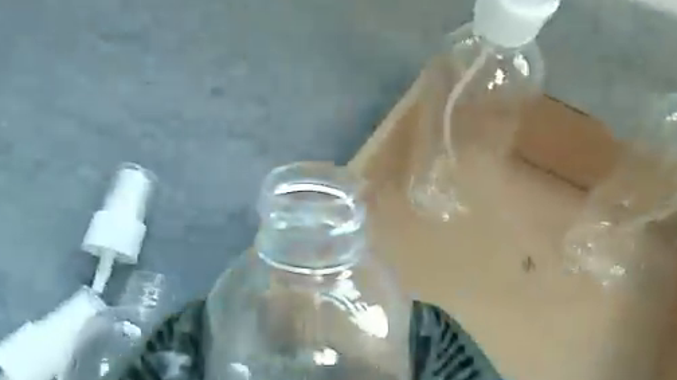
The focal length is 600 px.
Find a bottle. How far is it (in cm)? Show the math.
Location: (308, 372)
Endpoints: (206, 340), (409, 354)
Size in the image = √((409 - 206)² + (354 - 340)²) = 203 px
Physical size ≈ 3.7 cm
Distance = focal length × physical size / size in the image = 600 × 3.7 / 203 = 10.9 cm
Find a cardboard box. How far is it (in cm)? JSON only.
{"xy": [615, 375], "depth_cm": 25.2}
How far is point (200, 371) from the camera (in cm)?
10.4
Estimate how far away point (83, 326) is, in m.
0.239
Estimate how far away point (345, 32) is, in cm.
35.8
